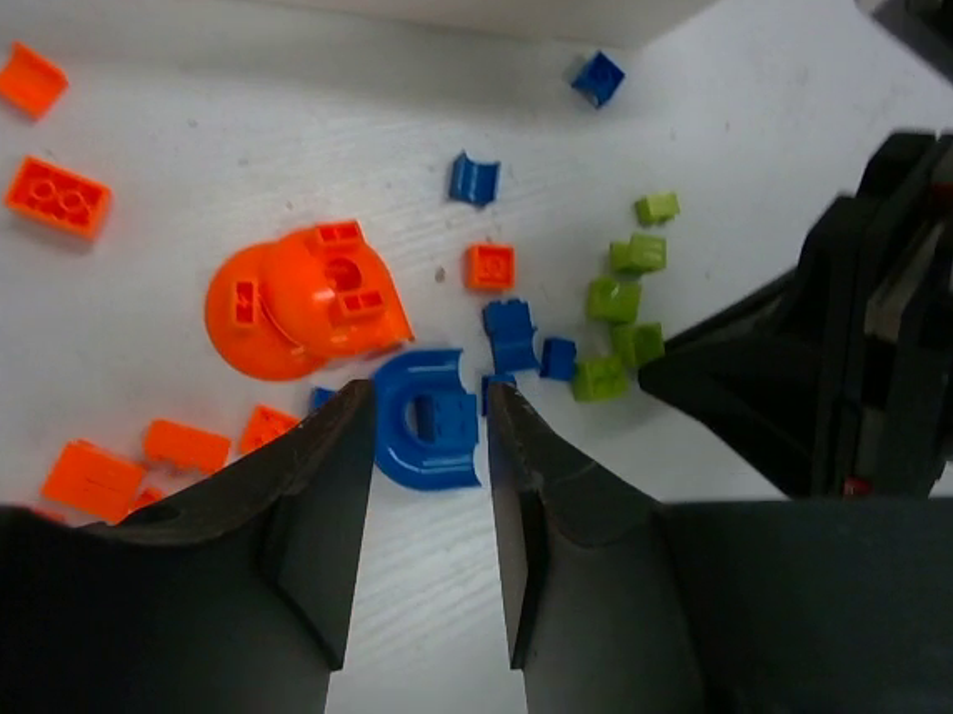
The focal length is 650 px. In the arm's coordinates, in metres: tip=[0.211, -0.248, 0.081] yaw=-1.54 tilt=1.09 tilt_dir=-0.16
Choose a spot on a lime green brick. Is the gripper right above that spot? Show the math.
Lime green brick: at (612, 298)
Where the gripper would land: (367, 407)
Error right in the image ≈ 0.093 m
Error up in the image ≈ 0.043 m
Image right, in the arm's axes = (cos(yaw), sin(yaw)) = (cos(-1.54), sin(-1.54)) = (0.031, -1.000)
Image up, in the arm's axes = (-sin(yaw), cos(yaw)) = (1.000, 0.031)
Move = error right × image right + error up × image up = 0.093 × (0.031, -1.000) + 0.043 × (1.000, 0.031) = (0.046, -0.092) m
Target = tip + move = (0.211, -0.248) + (0.046, -0.092) = (0.257, -0.340) m
Distance to move = √(0.046² + (-0.092)²) = 0.103 m
Lined up (within 0.02 m)? 0.103 ≥ 0.02, so no
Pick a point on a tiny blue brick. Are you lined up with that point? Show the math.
Tiny blue brick: at (600, 77)
Where the gripper would land: (367, 407)
Error right in the image ≈ 0.091 m
Error up in the image ≈ 0.136 m
Image right, in the arm's axes = (cos(yaw), sin(yaw)) = (cos(-1.54), sin(-1.54)) = (0.031, -1.000)
Image up, in the arm's axes = (-sin(yaw), cos(yaw)) = (1.000, 0.031)
Move = error right × image right + error up × image up = 0.091 × (0.031, -1.000) + 0.136 × (1.000, 0.031) = (0.139, -0.087) m
Target = tip + move = (0.211, -0.248) + (0.139, -0.087) = (0.350, -0.335) m
Distance to move = √(0.139² + (-0.087)²) = 0.164 m
Lined up (within 0.02 m)? 0.164 ≥ 0.02, so no
